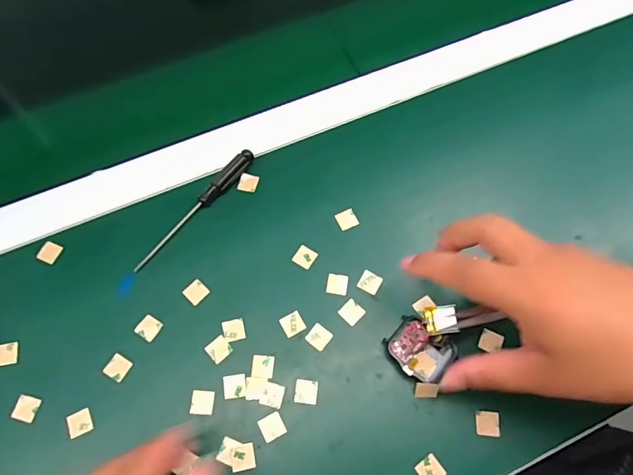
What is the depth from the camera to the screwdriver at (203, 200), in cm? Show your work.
Opposite edges: (133, 271), (252, 152)
Physical span parallel to the image plane ≈ 13.6 cm
Span in pixels = sqrt((252 - 133)^2 + (271 - 152)^2) = 168 px
Focal length ≈ 450 px
Depth = focal length * physical span / span in pixels = 450 * 13.6 / 168 = 36.4 cm
